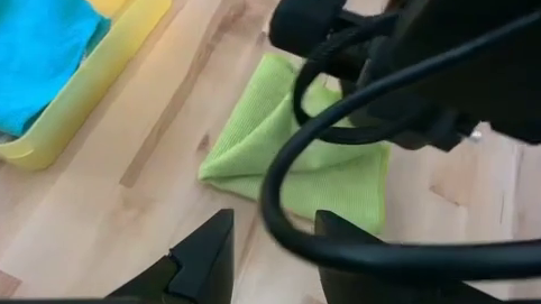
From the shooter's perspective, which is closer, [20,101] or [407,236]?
[20,101]

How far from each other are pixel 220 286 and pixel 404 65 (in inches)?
4.05

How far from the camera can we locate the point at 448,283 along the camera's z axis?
63mm

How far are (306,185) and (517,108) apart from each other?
8.30 inches

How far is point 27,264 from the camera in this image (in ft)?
0.826

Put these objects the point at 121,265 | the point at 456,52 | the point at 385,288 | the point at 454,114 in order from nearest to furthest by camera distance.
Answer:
the point at 385,288 → the point at 456,52 → the point at 454,114 → the point at 121,265

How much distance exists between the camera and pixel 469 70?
128 millimetres

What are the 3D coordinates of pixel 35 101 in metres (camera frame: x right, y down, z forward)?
(-0.182, -0.039, 0.266)

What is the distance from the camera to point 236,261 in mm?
291

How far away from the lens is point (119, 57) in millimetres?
320

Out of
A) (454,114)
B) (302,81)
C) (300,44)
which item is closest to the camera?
(454,114)

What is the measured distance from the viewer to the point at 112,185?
0.292 m

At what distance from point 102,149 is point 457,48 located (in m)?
0.275

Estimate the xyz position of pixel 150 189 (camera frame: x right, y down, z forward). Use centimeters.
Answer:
(-10.1, 3.1, 30.0)

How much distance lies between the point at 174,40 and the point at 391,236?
284 millimetres

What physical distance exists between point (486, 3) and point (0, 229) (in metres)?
0.321

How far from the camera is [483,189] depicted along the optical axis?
15.02 inches

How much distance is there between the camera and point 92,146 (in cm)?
30.2

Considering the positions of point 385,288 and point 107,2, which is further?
point 107,2

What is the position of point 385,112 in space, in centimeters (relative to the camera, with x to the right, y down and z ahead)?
(5.7, -2.0, 18.9)

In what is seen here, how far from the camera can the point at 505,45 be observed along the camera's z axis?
0.117 m

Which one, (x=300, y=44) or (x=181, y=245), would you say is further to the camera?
(x=300, y=44)

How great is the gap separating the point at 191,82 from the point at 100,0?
0.445ft
